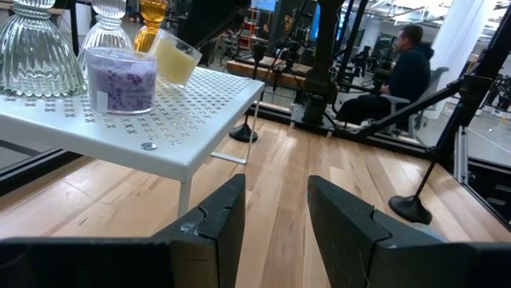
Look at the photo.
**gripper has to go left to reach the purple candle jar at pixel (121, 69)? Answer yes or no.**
Yes

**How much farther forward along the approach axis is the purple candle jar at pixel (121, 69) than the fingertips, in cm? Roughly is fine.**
12 cm

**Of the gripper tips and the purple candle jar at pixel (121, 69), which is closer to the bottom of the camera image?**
The gripper tips

